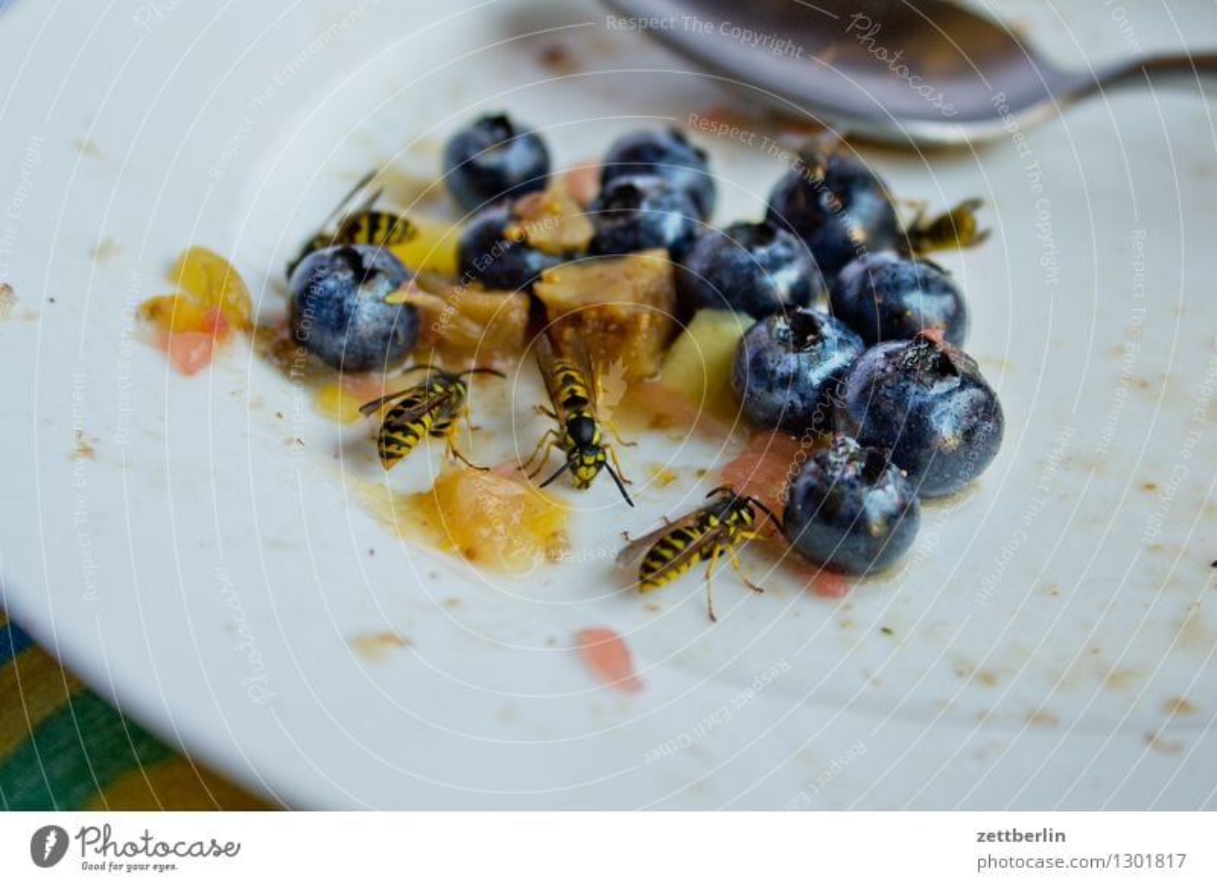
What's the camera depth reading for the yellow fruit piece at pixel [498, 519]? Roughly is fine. 18 centimetres
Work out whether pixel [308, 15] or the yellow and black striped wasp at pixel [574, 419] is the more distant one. Pixel [308, 15]
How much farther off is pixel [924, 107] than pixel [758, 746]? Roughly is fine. 7 centimetres
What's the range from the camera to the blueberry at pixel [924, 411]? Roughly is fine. 18 centimetres
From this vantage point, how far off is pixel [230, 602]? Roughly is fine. 16 centimetres
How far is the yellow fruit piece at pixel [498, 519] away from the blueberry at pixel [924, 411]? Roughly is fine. 4 centimetres
